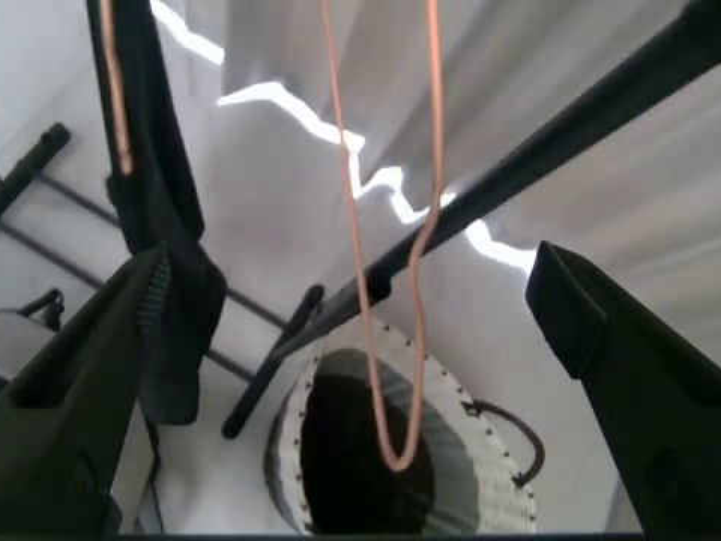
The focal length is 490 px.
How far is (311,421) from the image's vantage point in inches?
41.31

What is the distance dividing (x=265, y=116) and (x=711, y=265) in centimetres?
103.5

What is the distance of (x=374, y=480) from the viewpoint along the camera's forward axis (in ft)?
3.466

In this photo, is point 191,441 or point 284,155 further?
point 284,155

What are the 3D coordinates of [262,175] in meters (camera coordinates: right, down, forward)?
(-0.250, -0.242, 1.211)

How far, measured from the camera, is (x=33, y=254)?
3.316ft

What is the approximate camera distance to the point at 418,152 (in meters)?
1.102

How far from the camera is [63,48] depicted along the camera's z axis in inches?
44.53

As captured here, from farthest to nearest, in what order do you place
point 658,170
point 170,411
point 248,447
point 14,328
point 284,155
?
1. point 284,155
2. point 248,447
3. point 658,170
4. point 14,328
5. point 170,411

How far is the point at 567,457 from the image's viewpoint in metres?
1.286

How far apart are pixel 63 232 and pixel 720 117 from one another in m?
1.238

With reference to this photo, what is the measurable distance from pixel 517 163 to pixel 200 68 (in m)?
1.201

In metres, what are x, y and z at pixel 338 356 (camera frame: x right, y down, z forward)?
(-0.042, 0.161, 0.901)

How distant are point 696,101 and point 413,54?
444 millimetres

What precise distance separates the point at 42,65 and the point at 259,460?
1079mm

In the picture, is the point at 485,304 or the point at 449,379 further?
the point at 485,304

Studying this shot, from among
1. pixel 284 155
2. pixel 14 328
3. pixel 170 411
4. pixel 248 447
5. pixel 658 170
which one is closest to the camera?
pixel 170 411

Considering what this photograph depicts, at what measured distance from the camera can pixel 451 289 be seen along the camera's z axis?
1.291 m

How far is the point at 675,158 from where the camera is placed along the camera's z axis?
0.839 metres

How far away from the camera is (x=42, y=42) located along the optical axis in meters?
1.119

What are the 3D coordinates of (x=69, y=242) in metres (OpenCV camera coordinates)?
(-0.661, -0.063, 1.040)

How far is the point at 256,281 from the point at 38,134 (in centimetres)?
62.4

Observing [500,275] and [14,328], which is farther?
[500,275]
